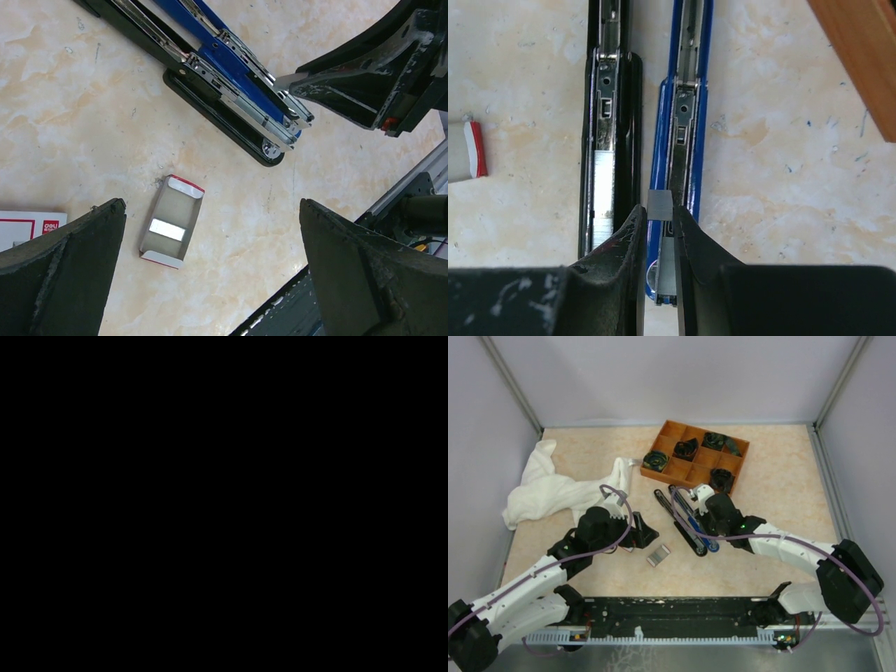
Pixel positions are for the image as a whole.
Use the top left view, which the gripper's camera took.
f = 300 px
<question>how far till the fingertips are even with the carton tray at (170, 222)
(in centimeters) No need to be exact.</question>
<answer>5 centimeters</answer>
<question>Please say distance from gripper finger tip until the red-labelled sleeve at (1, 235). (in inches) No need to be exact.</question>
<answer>6 inches</answer>
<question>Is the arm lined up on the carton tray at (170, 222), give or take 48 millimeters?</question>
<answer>No</answer>
